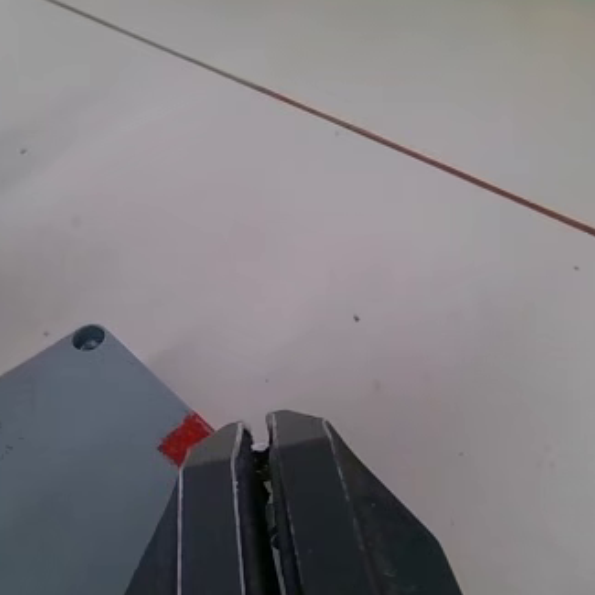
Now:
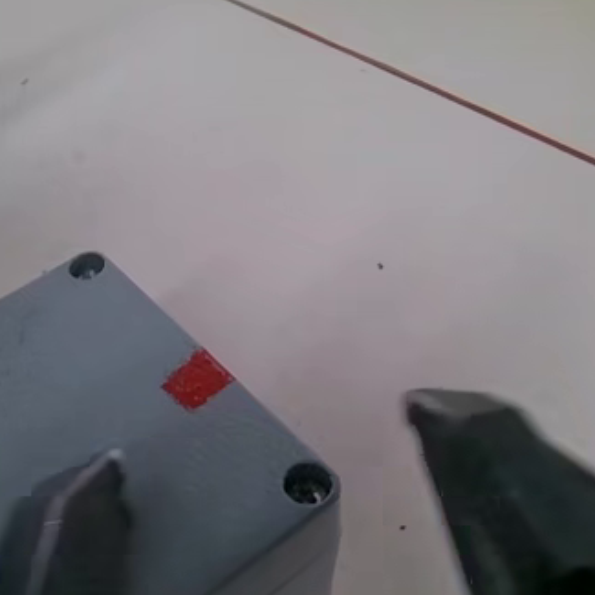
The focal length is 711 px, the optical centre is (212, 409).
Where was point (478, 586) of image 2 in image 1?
on the gripper
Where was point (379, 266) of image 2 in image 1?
[357, 319]
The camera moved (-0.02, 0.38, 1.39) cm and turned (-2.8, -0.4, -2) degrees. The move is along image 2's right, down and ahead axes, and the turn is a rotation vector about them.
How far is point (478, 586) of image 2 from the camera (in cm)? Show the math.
Same point in image 1: it moves with the camera, so can't triangulate
Estimated depth ≈ 8.7 cm
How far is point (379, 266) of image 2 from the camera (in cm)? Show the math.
Same point in image 1: (357, 319)
Lens distortion: small
Without the rotation = (357, 319) rotated by (2.8, 0.4, 2) degrees = (367, 289)
Parallax in y = 289 - 266 = 23 px
Pixels from centre = 289 - 409 = -120 px
Depth = (focal length × move down - pixels from centre × move ahead) / parallax = (711 × 0.38 - (-120) × 1.39) / 23 = (270.18 - (-166.8)) / 23 = 436.98 / 23 = 19.0 cm
